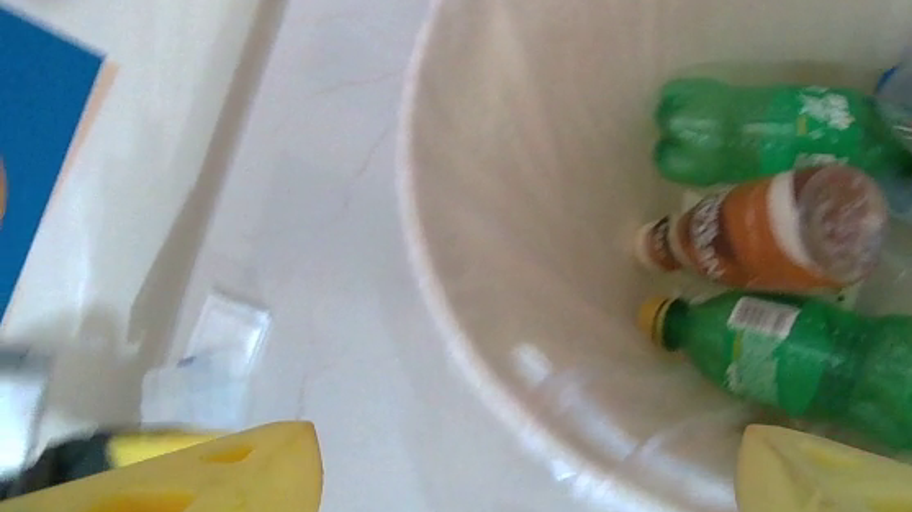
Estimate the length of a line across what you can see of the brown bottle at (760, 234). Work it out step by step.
Real span ≈ 5.6 cm
Endpoints: (760, 180), (760, 291)
Span in the image = 291 − 180 = 111 px
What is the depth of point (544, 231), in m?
0.310
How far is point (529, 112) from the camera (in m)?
0.297
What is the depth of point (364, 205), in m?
0.619
